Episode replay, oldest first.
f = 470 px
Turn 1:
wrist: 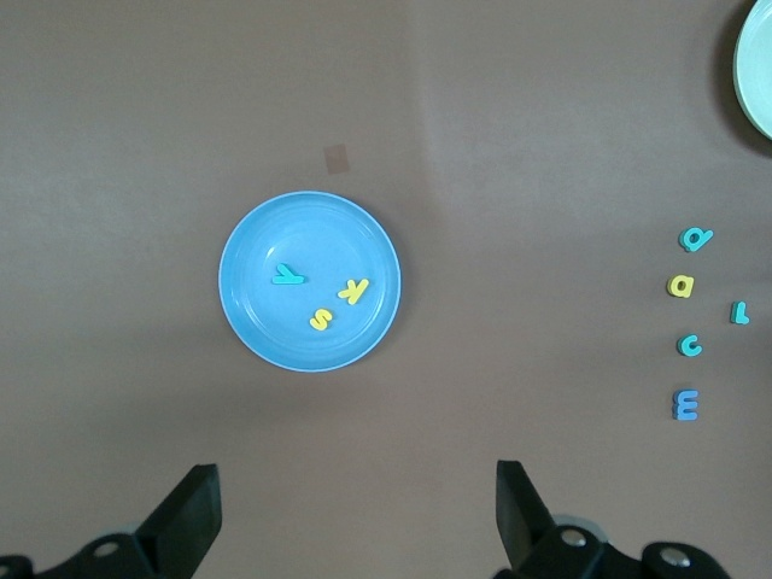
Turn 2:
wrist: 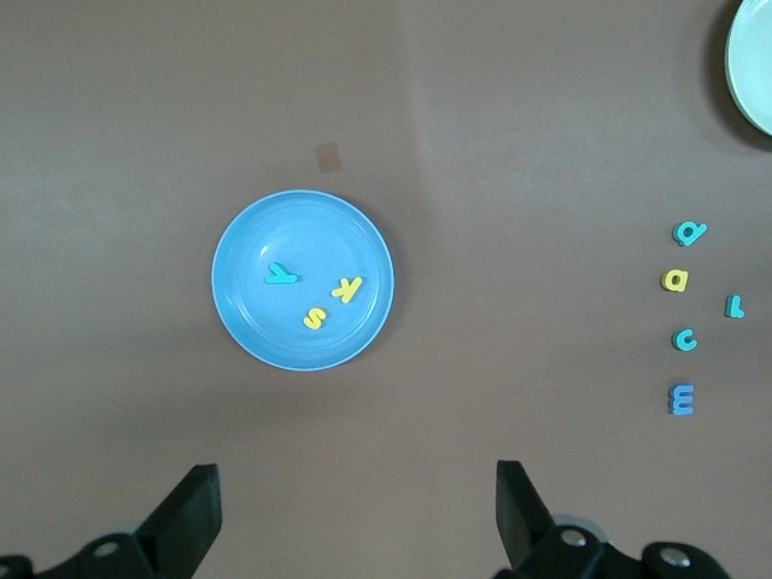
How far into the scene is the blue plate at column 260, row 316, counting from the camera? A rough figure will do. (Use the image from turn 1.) approx. 53 cm
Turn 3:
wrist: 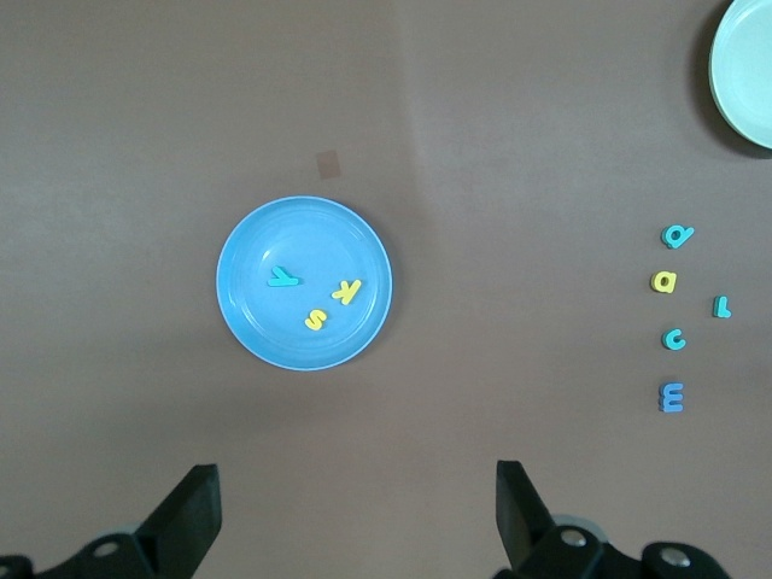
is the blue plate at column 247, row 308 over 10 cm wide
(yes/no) yes
